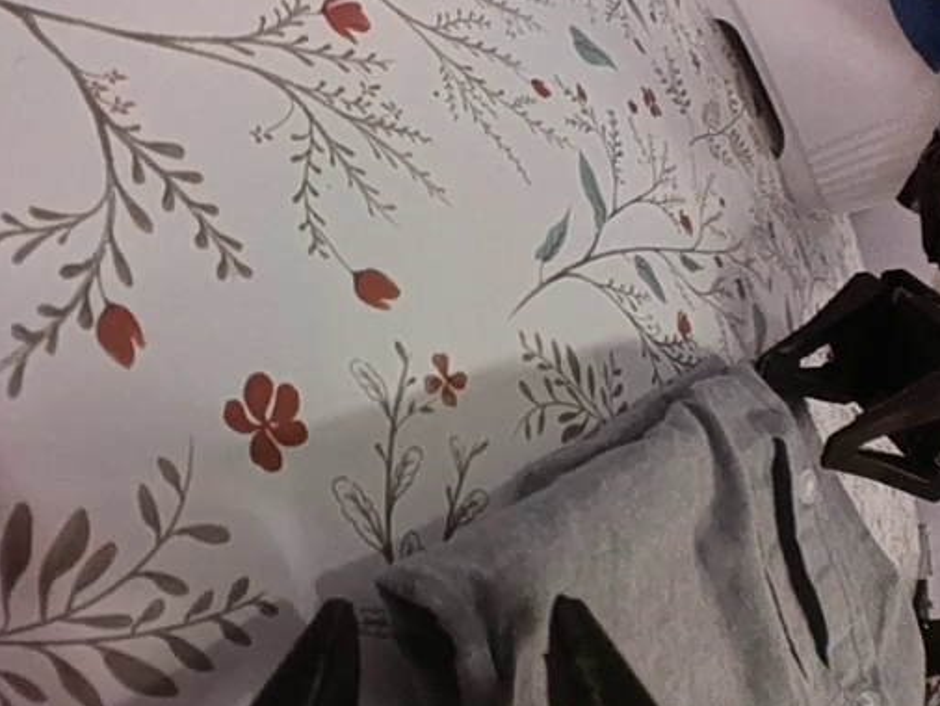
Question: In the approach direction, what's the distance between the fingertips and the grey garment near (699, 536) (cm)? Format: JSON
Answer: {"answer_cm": 4.5}

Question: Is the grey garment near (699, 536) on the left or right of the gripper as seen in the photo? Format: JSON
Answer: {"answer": "right"}

